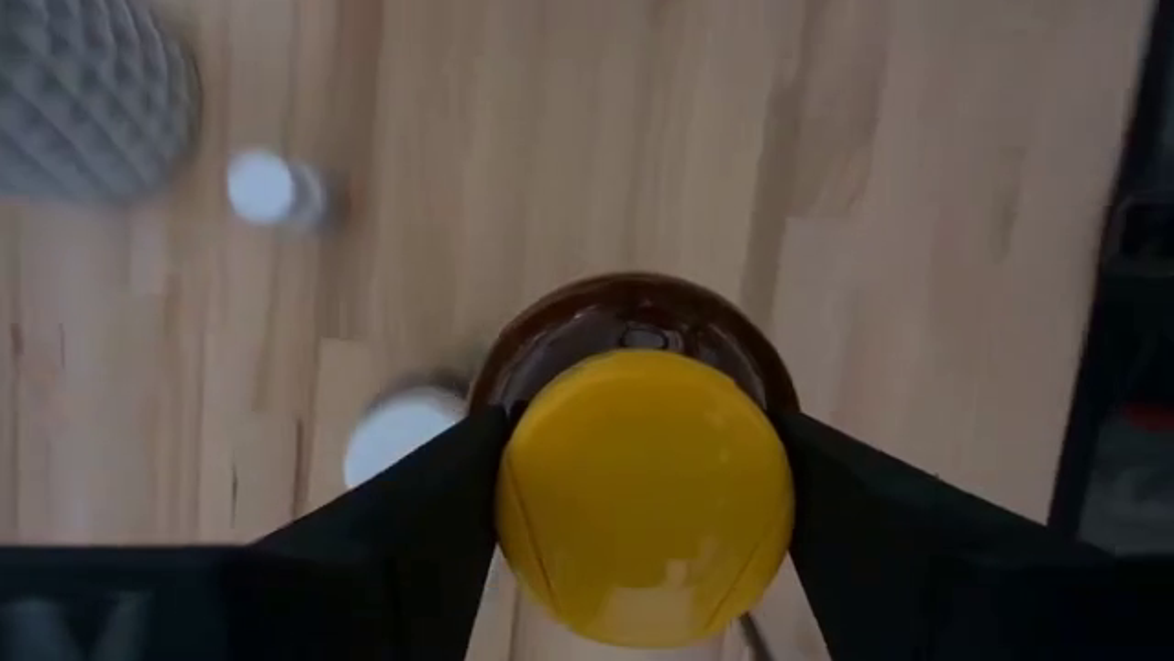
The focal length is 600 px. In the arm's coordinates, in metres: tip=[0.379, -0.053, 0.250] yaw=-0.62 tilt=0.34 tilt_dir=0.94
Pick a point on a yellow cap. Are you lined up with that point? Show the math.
Yellow cap: at (646, 498)
Going straight down, the gripper lands at: (645, 440)
Error right in the picture ~ -0.002 m
Error up in the picture ~ -0.005 m
Picture right, in the arm's axes = (cos(yaw), sin(yaw)) = (cos(-0.62), sin(-0.62)) = (0.814, -0.581)
Picture up, in the arm's axes = (-sin(yaw), cos(yaw)) = (0.581, 0.814)
Move = error right * picture right + error up * picture up = -0.002 * (0.814, -0.581) + (-0.005) * (0.581, 0.814) = (-0.005, -0.003) m
New position = tip + move = (0.379, -0.053) + (-0.005, -0.003) = (0.374, -0.056) m
Distance to move = sqrt((-0.005)**2 + (-0.003)**2) = 0.006 m
Lined up (within 0.02 m)? 0.006 < 0.02, so yes
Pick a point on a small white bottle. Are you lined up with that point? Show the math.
Small white bottle: at (279, 193)
Going straight down, the gripper lands at: (645, 440)
Error right in the picture ~ -0.162 m
Error up in the picture ~ 0.087 m
Picture right, in the arm's axes = (cos(yaw), sin(yaw)) = (cos(-0.62), sin(-0.62)) = (0.814, -0.581)
Picture up, in the arm's axes = (-sin(yaw), cos(yaw)) = (0.581, 0.814)
Move = error right * picture right + error up * picture up = -0.162 * (0.814, -0.581) + 0.087 * (0.581, 0.814) = (-0.081, 0.165) m
New position = tip + move = (0.379, -0.053) + (-0.081, 0.165) = (0.298, 0.112) m
Distance to move = sqrt((-0.081)**2 + 0.165**2) = 0.184 m
Lined up (within 0.02 m)? 0.184 >= 0.02, so no
